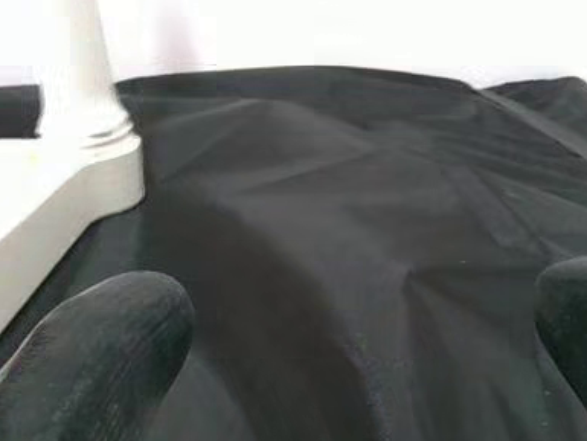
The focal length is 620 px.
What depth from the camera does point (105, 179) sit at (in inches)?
13.03

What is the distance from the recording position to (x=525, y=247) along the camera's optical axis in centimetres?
27.8

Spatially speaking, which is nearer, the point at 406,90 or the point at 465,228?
the point at 465,228

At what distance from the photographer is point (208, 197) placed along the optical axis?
1.105ft

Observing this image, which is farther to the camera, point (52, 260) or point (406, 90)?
point (406, 90)

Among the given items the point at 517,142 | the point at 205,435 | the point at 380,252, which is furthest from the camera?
the point at 517,142

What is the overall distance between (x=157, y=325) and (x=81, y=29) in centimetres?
30.2

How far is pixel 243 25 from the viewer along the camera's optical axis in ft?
1.708

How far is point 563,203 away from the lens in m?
0.321

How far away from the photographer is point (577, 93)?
1.715ft

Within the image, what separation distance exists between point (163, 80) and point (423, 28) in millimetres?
227

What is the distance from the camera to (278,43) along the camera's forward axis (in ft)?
1.734

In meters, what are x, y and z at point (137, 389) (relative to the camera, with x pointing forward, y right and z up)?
(0.075, -0.019, -0.021)

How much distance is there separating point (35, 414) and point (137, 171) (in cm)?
29.1

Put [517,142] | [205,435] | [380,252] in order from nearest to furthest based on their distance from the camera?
[205,435] → [380,252] → [517,142]

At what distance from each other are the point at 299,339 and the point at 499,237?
0.125 metres

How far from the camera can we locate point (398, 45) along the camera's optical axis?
538 mm

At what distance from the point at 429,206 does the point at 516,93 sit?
27.2cm

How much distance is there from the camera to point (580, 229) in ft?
0.969

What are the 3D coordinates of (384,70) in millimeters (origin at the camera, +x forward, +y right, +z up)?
(538, 80, 130)

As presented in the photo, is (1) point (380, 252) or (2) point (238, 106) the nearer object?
(1) point (380, 252)

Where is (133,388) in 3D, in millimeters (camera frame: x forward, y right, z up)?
(74, -19, -20)

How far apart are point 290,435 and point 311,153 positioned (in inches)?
9.33
